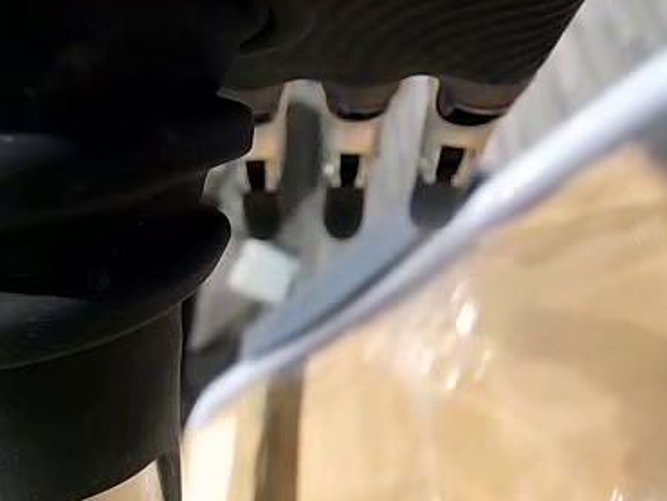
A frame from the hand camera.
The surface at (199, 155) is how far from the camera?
5.8cm
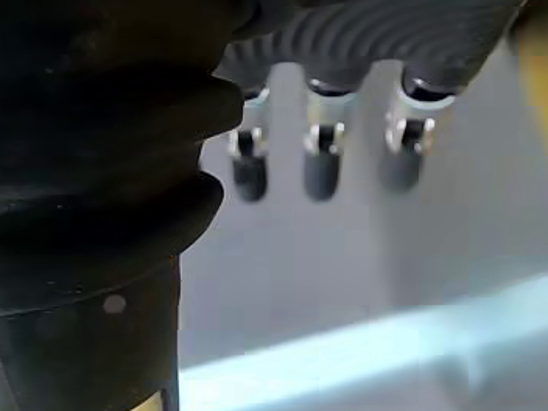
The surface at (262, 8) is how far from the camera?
6.9cm
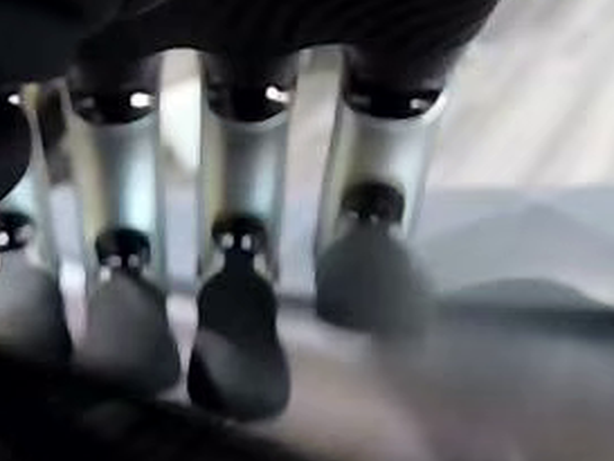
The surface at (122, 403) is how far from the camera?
7.6cm
